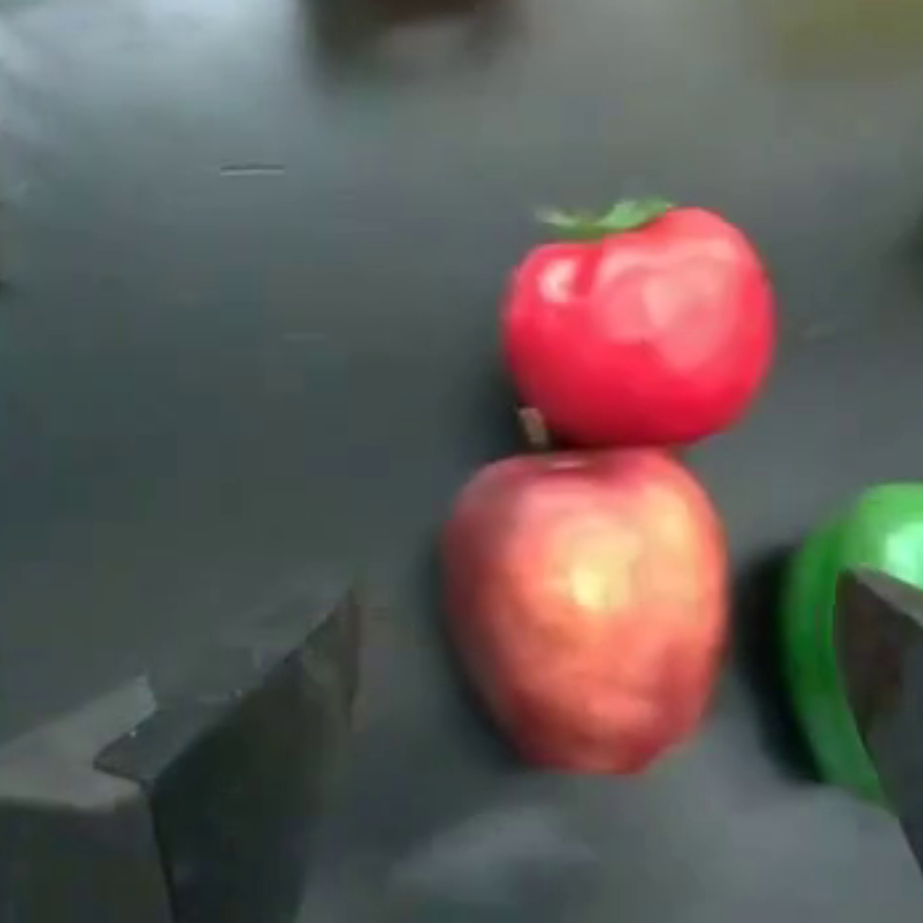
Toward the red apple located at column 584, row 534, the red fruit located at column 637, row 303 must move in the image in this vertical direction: down.
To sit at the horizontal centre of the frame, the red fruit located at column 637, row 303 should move left.
